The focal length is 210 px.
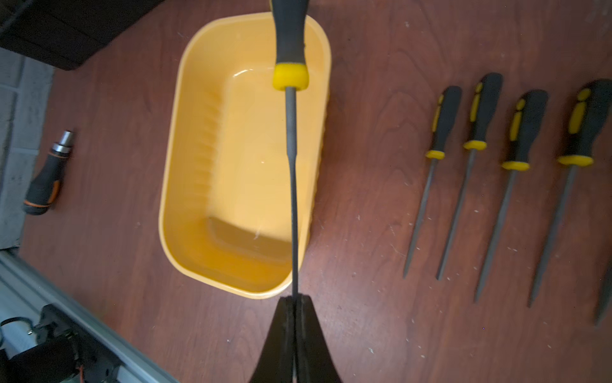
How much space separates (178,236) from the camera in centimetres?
24.3

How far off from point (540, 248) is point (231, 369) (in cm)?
34.4

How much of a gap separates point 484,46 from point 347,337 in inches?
11.67

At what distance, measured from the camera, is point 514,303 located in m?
0.185

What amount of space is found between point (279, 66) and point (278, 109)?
0.606 ft

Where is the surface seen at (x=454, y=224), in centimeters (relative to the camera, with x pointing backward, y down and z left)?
(-19.9, 3.1, -14.7)

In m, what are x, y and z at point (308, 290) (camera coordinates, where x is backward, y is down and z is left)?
(-0.242, 0.108, -0.014)

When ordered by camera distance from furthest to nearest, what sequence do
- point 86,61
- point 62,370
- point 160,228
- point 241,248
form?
1. point 86,61
2. point 62,370
3. point 241,248
4. point 160,228

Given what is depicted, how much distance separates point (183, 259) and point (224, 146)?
0.134 meters

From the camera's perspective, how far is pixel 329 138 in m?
0.240

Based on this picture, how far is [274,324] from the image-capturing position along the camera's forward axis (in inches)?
2.86

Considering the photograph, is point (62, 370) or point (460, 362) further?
point (62, 370)

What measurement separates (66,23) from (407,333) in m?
0.586

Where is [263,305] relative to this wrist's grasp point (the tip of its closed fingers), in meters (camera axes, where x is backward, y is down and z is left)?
(-0.164, 0.082, 0.040)

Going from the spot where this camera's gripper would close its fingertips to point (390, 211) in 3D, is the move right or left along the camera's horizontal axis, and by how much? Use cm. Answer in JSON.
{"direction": "right", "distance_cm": 9.6}

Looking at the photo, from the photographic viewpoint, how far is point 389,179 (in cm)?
22.0

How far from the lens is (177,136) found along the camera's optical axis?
0.776 ft

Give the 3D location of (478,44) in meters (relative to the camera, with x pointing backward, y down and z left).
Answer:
(-0.200, -0.125, -0.171)

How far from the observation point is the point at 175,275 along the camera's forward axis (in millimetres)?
306

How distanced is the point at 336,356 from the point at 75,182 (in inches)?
19.80

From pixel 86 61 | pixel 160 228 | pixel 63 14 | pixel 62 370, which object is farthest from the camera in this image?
pixel 86 61

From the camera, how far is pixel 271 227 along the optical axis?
257mm

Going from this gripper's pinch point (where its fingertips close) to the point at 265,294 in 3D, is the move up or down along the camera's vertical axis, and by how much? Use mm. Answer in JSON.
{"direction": "down", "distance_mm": 36}

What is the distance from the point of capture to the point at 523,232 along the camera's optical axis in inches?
7.27

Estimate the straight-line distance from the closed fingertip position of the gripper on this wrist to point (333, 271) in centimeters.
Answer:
14.8

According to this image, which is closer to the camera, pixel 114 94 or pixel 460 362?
pixel 460 362

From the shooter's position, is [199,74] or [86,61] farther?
[86,61]
